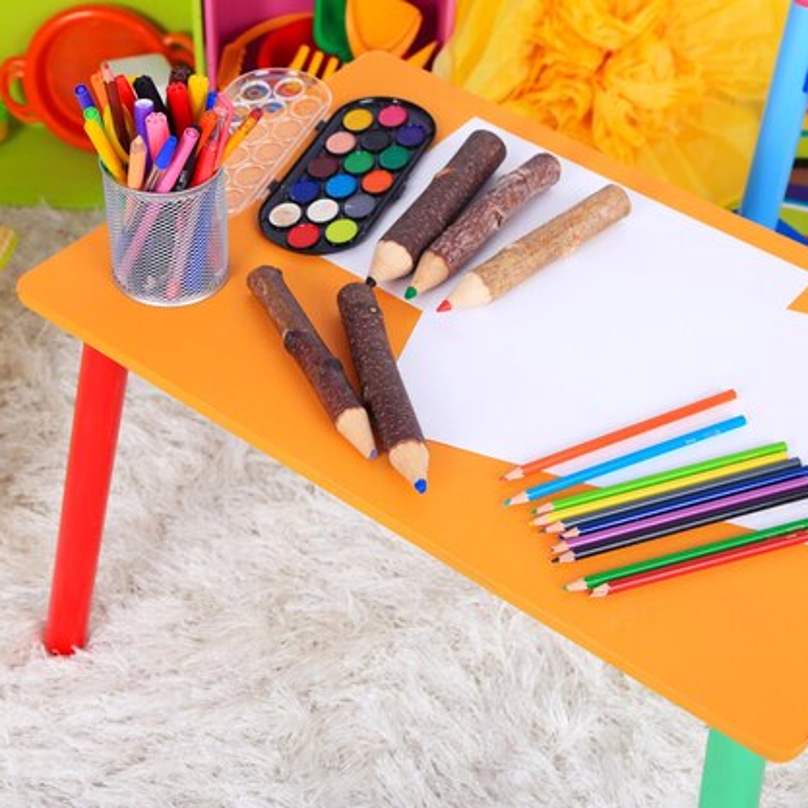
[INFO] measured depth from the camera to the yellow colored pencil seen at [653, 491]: 4.5 feet
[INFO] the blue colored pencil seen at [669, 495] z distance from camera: 4.5 feet
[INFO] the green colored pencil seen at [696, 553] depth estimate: 4.4 feet
